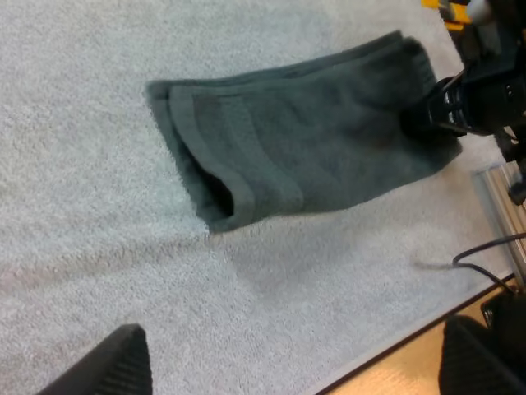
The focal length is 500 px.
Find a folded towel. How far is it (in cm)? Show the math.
Position in the image: (312, 157)
Opposite edges: (292, 65), (323, 212)
Apparent size = √((323 − 292)² + (212 − 65)²) = 150 px
Physical size ≈ 15.0 cm
Distance = focal length × physical size ÷ apparent size = 500 × 15.0 ÷ 150 = 50.0 cm
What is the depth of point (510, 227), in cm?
58.8
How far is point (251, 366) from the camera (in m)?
0.373
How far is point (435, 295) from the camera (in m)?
0.511
